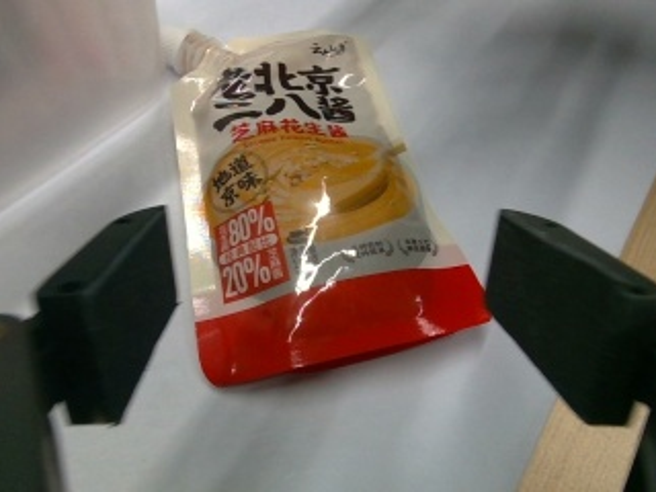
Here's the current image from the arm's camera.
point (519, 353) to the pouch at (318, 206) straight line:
8.1 centimetres
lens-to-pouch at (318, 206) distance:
14.7 centimetres
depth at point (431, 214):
17.0 centimetres
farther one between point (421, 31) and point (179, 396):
point (421, 31)
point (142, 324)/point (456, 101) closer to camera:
point (142, 324)
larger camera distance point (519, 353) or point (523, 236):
point (519, 353)
